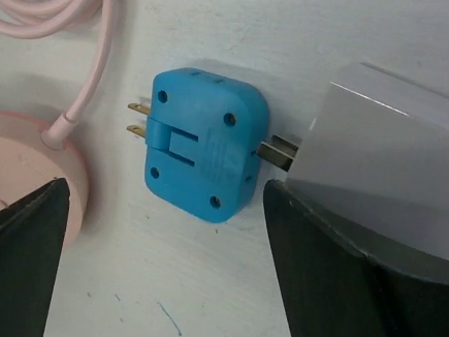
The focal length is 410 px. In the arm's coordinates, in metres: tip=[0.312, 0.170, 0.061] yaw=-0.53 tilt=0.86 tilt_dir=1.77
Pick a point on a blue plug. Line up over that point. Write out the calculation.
Blue plug: pixel (207, 119)
Spot straight below the gripper: (216, 164)
Gap right in the picture ≈ -0.004 m
Gap up in the picture ≈ 0.019 m
Picture right, in the arm's axes = (cos(yaw), sin(yaw)) = (cos(-0.53), sin(-0.53)) = (0.863, -0.506)
Picture up, in the arm's axes = (-sin(yaw), cos(yaw)) = (0.506, 0.863)
Move = gap right × picture right + gap up × picture up = -0.004 × (0.863, -0.506) + 0.019 × (0.506, 0.863) = (0.006, 0.018) m
Target = tip + move = (0.312, 0.170) + (0.006, 0.018) = (0.318, 0.188) m
Length of the move = √(0.006² + 0.018²) = 0.019 m
Lined up before the move (within 0.02 m)? 0.019 < 0.02, so yes
